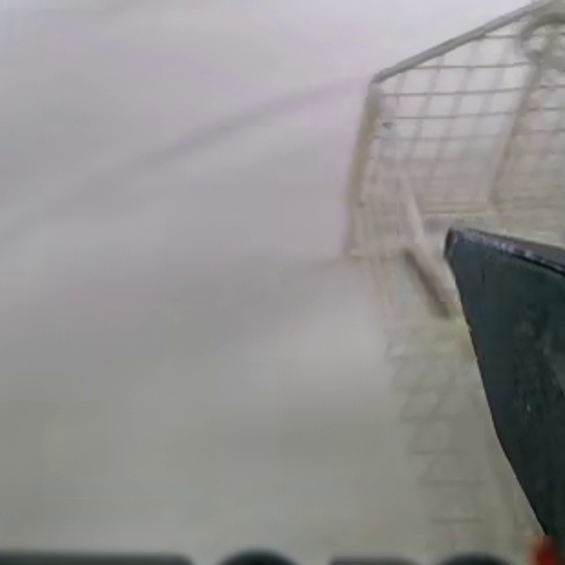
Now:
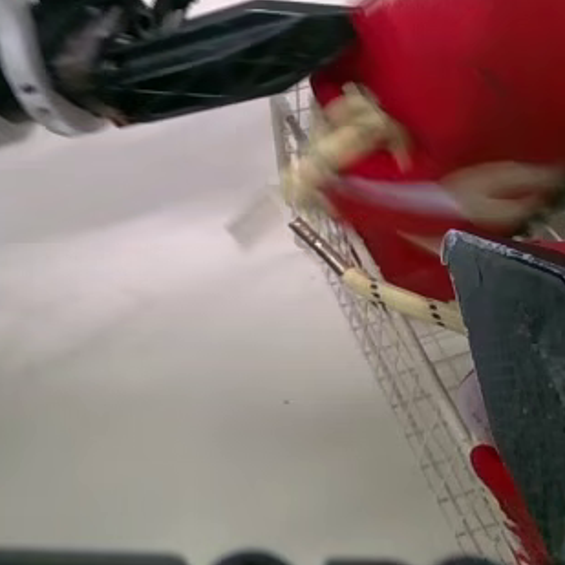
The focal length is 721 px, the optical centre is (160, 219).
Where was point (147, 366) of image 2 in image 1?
[170, 338]
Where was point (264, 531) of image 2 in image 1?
[258, 542]
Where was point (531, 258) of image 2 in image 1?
on the gripper
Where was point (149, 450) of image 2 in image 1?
[155, 426]
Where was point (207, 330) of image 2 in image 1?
[241, 317]
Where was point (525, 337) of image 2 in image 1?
on the gripper
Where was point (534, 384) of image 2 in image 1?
on the gripper
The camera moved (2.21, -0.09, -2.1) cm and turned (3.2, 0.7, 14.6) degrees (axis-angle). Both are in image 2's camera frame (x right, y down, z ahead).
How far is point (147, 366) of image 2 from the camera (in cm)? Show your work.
Match in image 1: (170, 338)
Lens distortion: small
Without the rotation = (170, 338) rotated by (-3.2, -0.7, -14.6) degrees = (196, 374)
Disparity in x = 196 - 147 = 49 px
Pixels from centre = 196 - 160 = 36 px
Depth = (focal length · move right - pixels from centre · move ahead) / disparity = (721 · 2.21 - 36 · (-2.1)) / 49 = (1593.41 - (-75.6)) / 49 = 1669.01 / 49 = 34.1 cm
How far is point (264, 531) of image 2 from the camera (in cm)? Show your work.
Match in image 1: (258, 542)
Lens distortion: small
Without the rotation = (258, 542) rotated by (-3.2, -0.7, -14.6) degrees = (337, 555)
Disparity in x = 337 - 264 = 73 px
Pixels from centre = 337 - 160 = 177 px
Depth = (focal length · move right - pixels from centre · move ahead) / disparity = (721 · 2.21 - 177 · (-2.1)) / 73 = (1593.41 - (-371.7)) / 73 = 1965.11 / 73 = 26.9 cm
